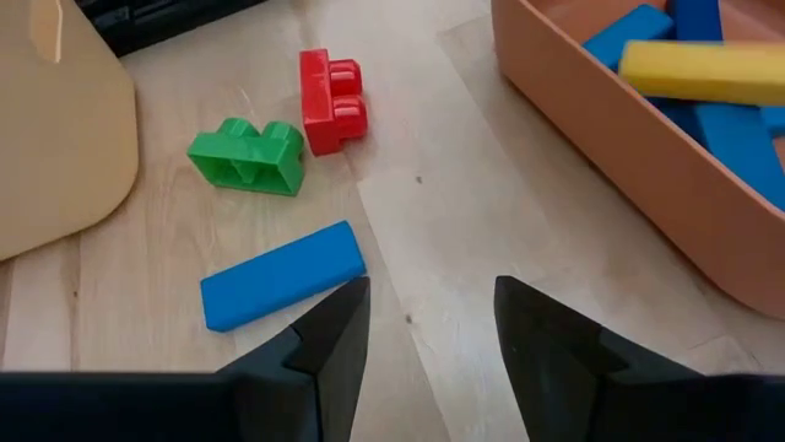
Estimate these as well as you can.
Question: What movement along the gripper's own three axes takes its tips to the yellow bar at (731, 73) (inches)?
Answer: 6.0 inches to the right, 2.2 inches up and 4.2 inches forward to reach the yellow bar at (731, 73).

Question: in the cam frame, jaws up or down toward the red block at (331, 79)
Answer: Head up to aim at the red block at (331, 79).

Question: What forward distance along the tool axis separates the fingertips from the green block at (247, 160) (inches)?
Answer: Looks like 5.2 inches.

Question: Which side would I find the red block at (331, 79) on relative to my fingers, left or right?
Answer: From what I can see, left.

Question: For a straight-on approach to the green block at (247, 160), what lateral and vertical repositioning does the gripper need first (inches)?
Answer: Slide 3.8 inches to the left and 0.3 inches up.

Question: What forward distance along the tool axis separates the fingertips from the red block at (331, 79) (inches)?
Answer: 6.8 inches ahead.

